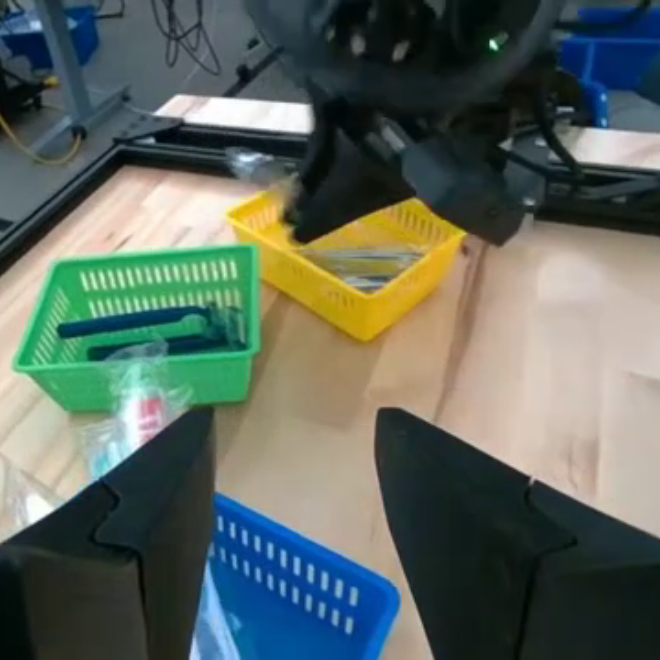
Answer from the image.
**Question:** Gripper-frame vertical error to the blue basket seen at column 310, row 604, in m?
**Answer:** down: 0.164 m

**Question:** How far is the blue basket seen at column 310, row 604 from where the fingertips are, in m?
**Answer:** ~0.209 m

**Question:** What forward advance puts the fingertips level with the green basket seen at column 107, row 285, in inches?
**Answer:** ~13.2 in

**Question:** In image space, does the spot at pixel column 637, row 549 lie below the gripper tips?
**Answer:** yes

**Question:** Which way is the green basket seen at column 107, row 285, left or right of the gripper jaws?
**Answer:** left

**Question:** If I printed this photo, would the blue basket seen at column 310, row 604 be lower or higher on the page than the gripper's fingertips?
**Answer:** lower

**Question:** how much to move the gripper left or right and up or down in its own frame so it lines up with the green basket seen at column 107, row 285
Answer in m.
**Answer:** left: 0.115 m and down: 0.062 m

